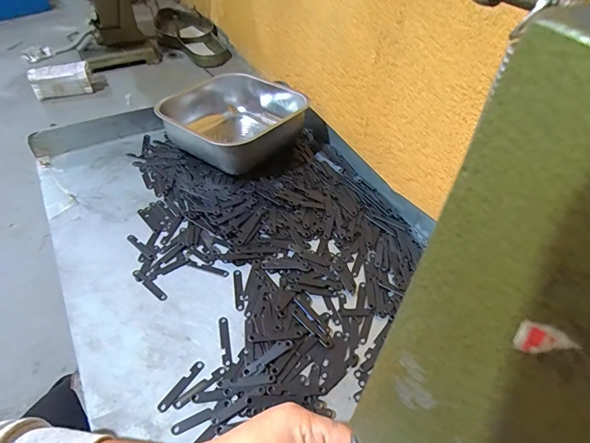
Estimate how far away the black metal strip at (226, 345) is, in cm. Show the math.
Opposite edges: (222, 316), (227, 367)
Actual span ≈ 4.9 cm
Span in the image = √((227 - 222)² + (367 - 316)²) = 51 px
Focal length ≈ 400 px
Depth = focal length · actual span / span in the image = 400 · 4.9 / 51 = 38.4 cm
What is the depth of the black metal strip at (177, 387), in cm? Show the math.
Opposite edges: (202, 361), (159, 411)
Actual span ≈ 5.8 cm
Span in the image = √((202 - 159)² + (411 - 361)²) = 66 px
Depth = focal length · actual span / span in the image = 400 · 5.8 / 66 = 35.2 cm
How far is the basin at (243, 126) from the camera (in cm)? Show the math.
Opposite edges: (154, 106), (309, 106)
Actual span ≈ 23.0 cm
Span in the image = 309 - 154 = 155 px
Depth = focal length · actual span / span in the image = 400 · 23.0 / 155 = 59.4 cm
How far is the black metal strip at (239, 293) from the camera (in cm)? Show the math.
Opposite edges: (237, 270), (239, 311)
Actual span ≈ 4.4 cm
Span in the image = √((239 - 237)² + (311 - 270)²) = 41 px
Depth = focal length · actual span / span in the image = 400 · 4.4 / 41 = 42.9 cm
